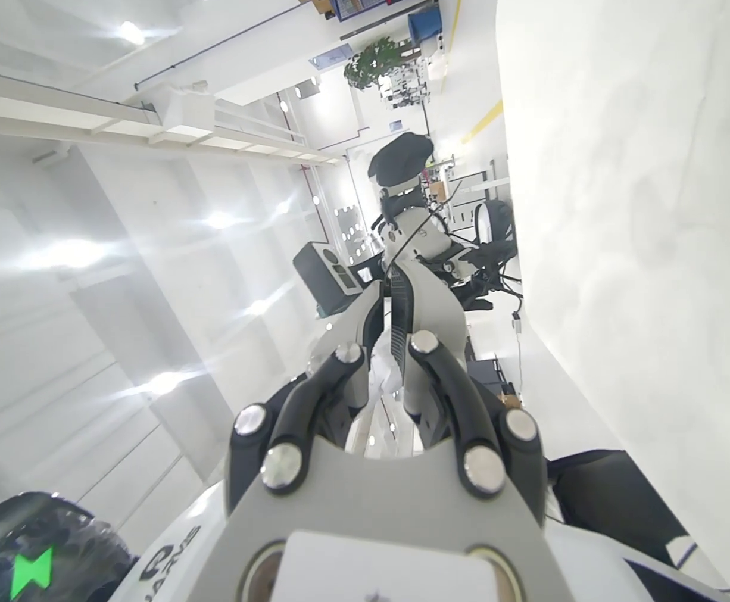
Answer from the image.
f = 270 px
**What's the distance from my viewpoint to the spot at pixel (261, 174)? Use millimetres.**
5511

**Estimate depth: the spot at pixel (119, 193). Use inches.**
145.6

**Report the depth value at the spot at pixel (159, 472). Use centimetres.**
391.3

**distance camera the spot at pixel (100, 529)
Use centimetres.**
48.0

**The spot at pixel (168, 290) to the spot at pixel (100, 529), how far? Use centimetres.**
421.7

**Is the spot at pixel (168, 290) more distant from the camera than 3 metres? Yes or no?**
yes

